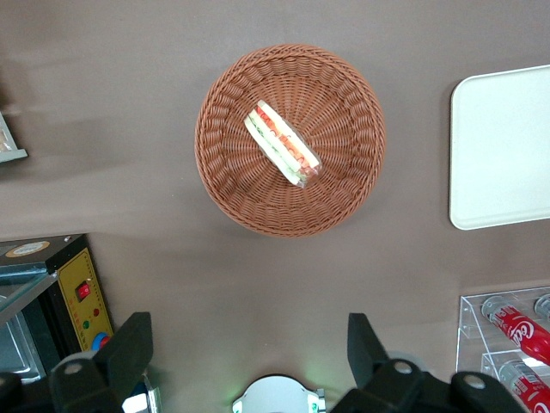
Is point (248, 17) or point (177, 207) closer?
point (248, 17)

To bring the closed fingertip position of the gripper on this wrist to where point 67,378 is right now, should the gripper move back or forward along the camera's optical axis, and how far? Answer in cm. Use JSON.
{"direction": "back", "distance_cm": 6.4}

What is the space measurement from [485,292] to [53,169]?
0.837 meters

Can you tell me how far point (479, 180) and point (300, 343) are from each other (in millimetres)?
465

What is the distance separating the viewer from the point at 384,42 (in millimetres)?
520

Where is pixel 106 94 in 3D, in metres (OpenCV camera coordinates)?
(-0.274, -0.188, 0.533)

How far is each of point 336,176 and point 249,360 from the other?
42.4cm

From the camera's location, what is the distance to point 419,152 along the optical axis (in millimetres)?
573

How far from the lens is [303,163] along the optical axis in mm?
450

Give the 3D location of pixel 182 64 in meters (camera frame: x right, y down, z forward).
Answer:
(-0.149, -0.230, 0.523)

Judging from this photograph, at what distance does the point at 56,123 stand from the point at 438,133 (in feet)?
2.096

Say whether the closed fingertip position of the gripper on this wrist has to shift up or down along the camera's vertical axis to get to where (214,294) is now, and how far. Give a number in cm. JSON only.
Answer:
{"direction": "down", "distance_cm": 11.0}

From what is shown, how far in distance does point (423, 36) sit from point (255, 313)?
0.568 m

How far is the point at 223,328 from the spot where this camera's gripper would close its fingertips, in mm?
550

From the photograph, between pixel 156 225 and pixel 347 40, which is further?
pixel 156 225

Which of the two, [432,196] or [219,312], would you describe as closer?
[432,196]

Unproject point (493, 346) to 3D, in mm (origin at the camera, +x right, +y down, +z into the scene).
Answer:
(453, 283, 693)

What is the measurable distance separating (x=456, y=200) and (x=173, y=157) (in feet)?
1.667

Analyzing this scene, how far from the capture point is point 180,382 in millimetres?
711

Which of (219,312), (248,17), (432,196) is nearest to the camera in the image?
(248,17)

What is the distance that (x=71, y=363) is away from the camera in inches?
4.15

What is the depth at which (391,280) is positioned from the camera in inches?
25.51

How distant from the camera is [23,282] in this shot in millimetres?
480

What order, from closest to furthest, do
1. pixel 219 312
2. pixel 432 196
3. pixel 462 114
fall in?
pixel 462 114, pixel 432 196, pixel 219 312

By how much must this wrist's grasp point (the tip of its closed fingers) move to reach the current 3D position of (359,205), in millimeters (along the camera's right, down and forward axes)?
(146, -62, 378)

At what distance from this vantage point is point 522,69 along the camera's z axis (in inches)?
21.07

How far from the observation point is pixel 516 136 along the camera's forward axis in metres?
0.568
